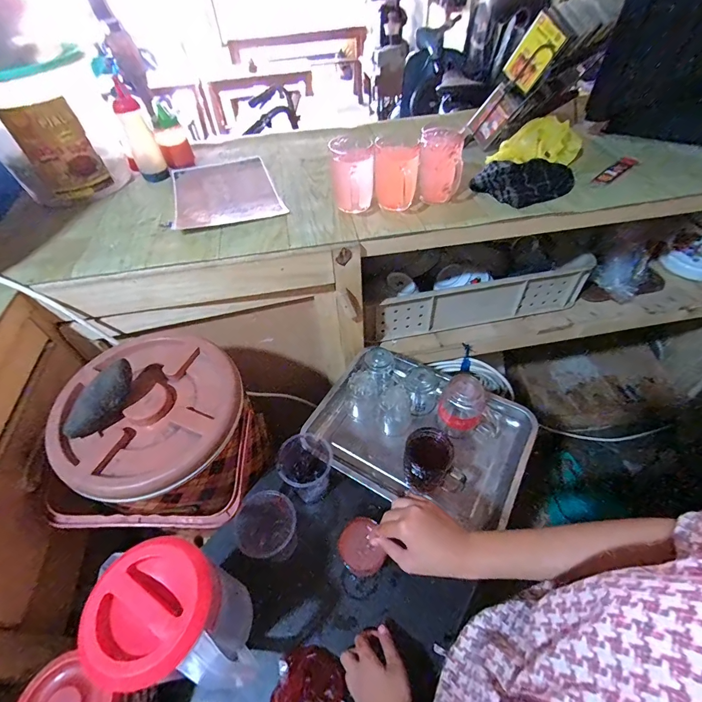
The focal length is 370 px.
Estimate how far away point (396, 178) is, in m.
0.64
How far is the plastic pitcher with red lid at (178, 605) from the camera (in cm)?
46.3
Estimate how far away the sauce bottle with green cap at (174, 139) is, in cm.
82.8
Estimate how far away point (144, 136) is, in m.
0.76
